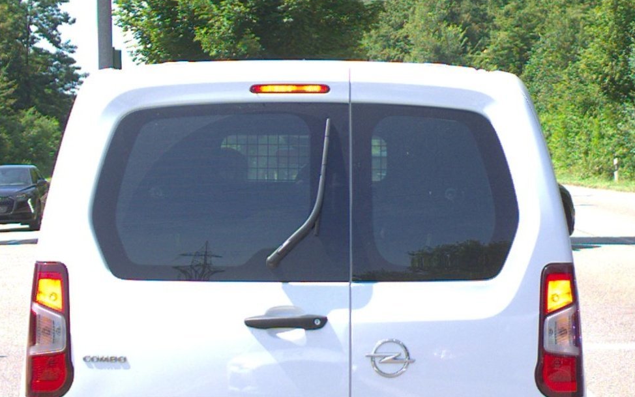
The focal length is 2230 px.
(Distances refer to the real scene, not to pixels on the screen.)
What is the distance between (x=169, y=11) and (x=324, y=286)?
42.2 meters

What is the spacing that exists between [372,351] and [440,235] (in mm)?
416

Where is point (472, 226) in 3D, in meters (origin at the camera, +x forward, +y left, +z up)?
(6.71, -0.47, -0.08)

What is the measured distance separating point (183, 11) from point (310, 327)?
42482 mm

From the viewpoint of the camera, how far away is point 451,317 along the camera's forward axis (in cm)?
664

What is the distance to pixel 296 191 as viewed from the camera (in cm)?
817

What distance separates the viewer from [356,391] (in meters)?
6.56

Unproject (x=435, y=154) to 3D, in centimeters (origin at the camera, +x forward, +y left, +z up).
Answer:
(821, -43, 16)

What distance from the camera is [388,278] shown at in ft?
21.6

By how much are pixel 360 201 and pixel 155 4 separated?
43604 millimetres

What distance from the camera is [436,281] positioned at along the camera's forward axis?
6608 millimetres

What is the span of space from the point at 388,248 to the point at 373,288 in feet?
0.42

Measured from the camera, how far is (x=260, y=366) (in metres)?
6.63

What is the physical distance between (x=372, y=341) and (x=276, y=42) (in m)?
41.0

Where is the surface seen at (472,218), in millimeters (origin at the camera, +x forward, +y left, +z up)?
(6746, -468, -60)

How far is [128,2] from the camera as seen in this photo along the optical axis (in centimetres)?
4199

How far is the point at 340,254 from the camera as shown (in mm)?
6638

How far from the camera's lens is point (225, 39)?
47021mm
